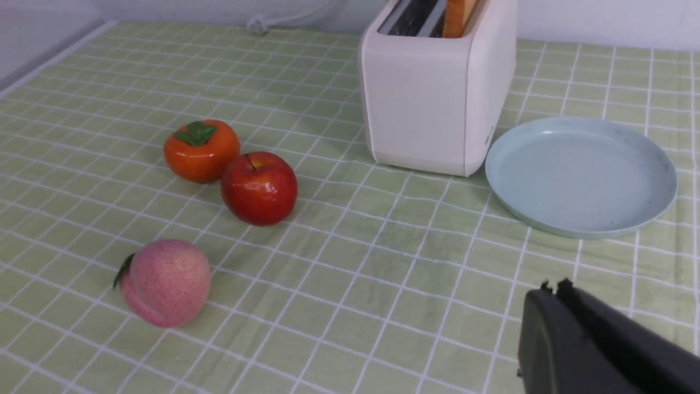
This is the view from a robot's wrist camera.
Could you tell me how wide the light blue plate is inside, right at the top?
0.179 m

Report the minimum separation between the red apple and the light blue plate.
0.211 m

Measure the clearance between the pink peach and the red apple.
0.068 m

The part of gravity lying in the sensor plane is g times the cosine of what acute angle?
42°

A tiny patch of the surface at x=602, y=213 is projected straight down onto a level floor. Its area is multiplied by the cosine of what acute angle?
1°

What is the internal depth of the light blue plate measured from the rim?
0.016 m

